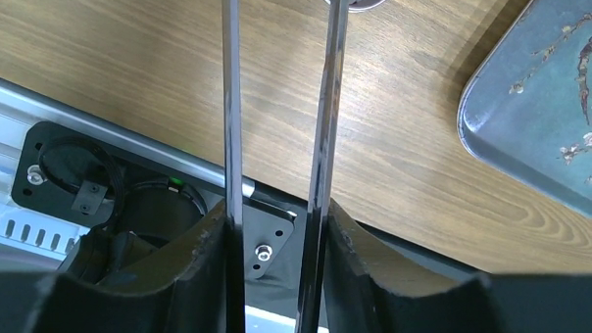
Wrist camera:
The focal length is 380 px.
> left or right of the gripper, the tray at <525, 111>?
right
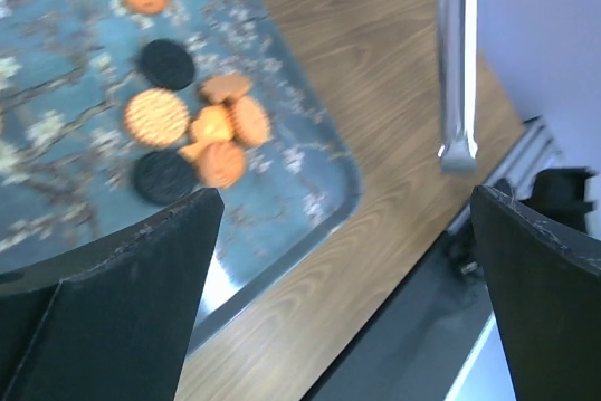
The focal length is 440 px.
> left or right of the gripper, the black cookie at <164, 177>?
left
